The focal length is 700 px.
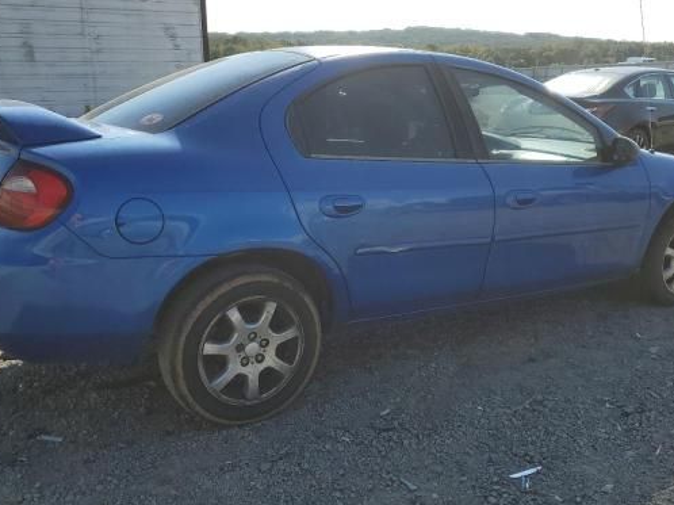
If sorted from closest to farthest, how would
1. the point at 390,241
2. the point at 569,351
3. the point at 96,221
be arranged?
the point at 96,221 < the point at 390,241 < the point at 569,351

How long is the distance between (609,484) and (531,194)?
1502 mm

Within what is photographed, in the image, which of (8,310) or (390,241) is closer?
(8,310)

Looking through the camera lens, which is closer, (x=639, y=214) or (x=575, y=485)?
(x=575, y=485)

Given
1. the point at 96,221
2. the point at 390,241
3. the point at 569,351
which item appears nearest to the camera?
the point at 96,221

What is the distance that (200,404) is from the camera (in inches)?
114

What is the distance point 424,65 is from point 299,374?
163 cm

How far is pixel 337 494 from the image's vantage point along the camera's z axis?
2587 millimetres

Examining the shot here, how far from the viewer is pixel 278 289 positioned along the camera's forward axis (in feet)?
9.67

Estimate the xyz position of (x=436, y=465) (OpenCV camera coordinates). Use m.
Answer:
(0.39, 0.83, 2.76)

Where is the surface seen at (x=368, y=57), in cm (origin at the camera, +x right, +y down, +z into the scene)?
(15, -93, 332)

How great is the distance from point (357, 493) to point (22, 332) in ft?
4.49

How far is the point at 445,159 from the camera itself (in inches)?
134

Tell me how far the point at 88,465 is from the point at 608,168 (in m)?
3.07

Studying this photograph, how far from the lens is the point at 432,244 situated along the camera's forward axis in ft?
10.8

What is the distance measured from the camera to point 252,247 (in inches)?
112

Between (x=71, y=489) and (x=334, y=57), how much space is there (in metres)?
2.14

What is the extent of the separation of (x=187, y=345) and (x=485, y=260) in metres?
1.54

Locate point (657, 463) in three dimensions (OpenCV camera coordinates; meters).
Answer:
(1.26, 0.83, 2.76)

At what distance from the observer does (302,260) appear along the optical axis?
301cm

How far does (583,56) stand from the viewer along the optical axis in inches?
2394

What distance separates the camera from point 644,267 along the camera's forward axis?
14.3 ft

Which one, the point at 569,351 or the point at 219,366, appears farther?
the point at 569,351
